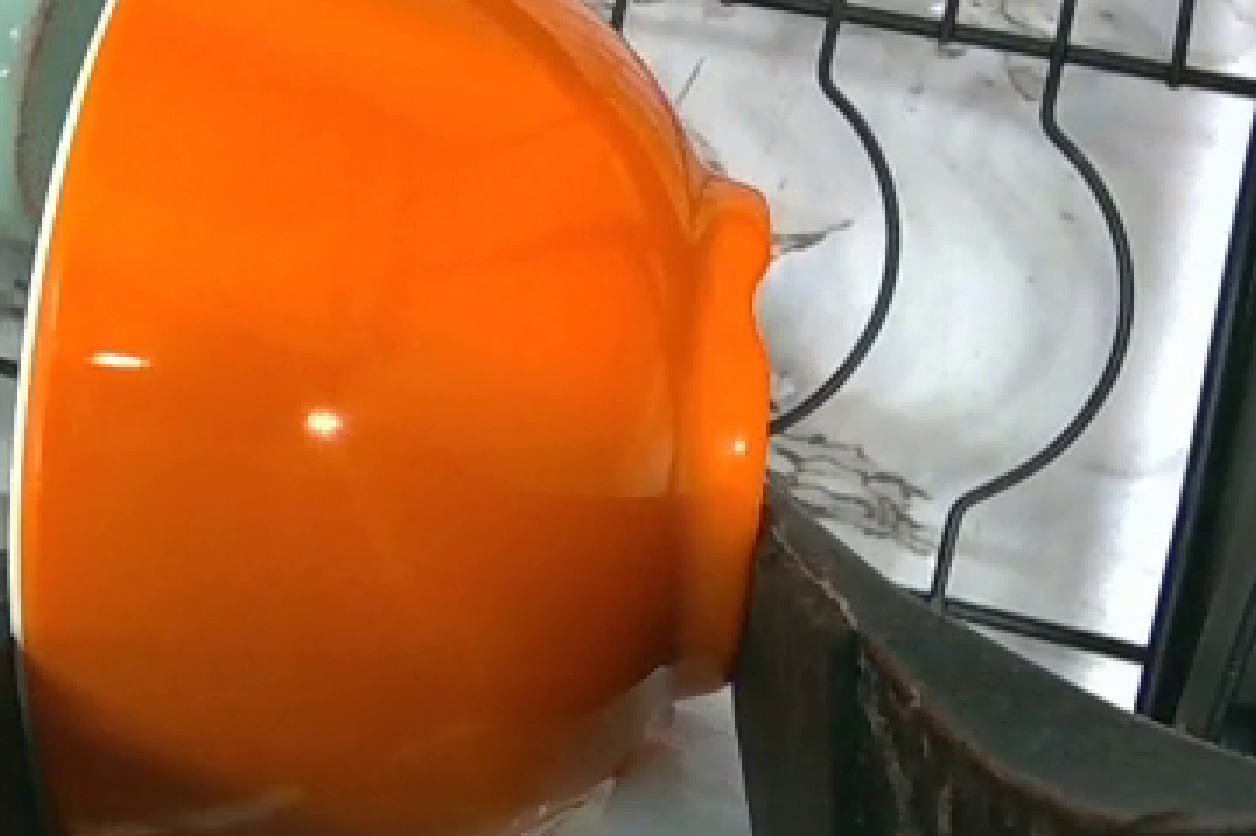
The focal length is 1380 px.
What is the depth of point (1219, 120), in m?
0.235
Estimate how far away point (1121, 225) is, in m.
0.234
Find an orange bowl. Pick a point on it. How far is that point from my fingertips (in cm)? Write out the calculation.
Where the fingertips would meet: at (446, 519), depth ≈ 14.9 cm
Orange bowl: at (393, 431), depth ≈ 10.5 cm
Ahead = object depth - fingertip depth = 10.5 - 14.9 = -4.4 cm
Right of the fingertips ≈ -0.2 cm
Down from the fingertips ≈ -1.2 cm
Straight-line distance = √(ahead² + right² + down²) = √((-4.4)² + (-0.2)² + (-1.2)²) = 4.6 cm
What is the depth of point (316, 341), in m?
0.104
